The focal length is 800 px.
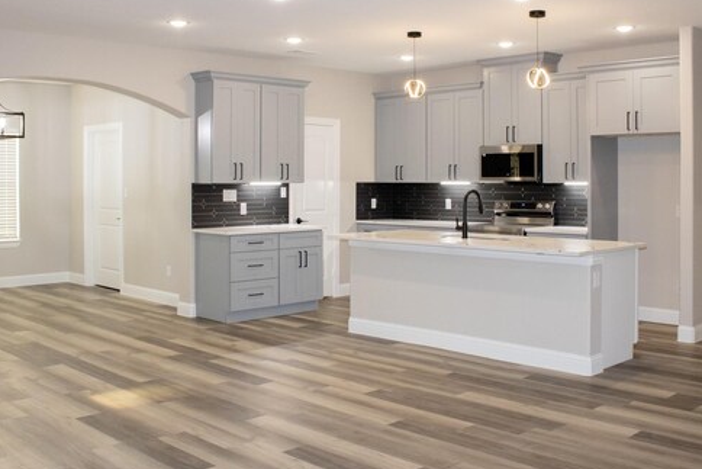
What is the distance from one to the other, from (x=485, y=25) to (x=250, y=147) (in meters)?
2.81

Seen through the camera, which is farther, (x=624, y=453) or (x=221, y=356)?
(x=221, y=356)

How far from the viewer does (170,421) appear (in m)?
4.67

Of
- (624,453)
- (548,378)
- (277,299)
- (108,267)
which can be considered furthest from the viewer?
(108,267)

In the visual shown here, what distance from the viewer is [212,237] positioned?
8068mm

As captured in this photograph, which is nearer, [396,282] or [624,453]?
[624,453]

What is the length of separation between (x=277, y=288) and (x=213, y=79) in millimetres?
2225

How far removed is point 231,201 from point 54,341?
2460 mm

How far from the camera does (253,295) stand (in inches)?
316

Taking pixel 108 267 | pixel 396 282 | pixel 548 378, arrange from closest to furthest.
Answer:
1. pixel 548 378
2. pixel 396 282
3. pixel 108 267

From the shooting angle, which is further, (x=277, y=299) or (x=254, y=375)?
(x=277, y=299)

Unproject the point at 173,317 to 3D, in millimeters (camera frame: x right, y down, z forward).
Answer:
(-1852, 861, 8281)

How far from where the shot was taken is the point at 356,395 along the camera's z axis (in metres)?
5.22

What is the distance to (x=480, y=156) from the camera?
8866 millimetres

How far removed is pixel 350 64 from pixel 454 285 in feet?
12.3

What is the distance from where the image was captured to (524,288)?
237 inches

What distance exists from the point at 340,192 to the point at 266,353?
3.60m

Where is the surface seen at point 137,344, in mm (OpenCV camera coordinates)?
(-1862, 959, 6914)

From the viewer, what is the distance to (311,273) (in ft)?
28.1

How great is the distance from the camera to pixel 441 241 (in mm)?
6377

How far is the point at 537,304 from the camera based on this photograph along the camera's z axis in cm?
593

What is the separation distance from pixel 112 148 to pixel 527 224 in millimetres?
5400

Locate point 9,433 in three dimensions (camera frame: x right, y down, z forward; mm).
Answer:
(-1922, 1118, 4469)
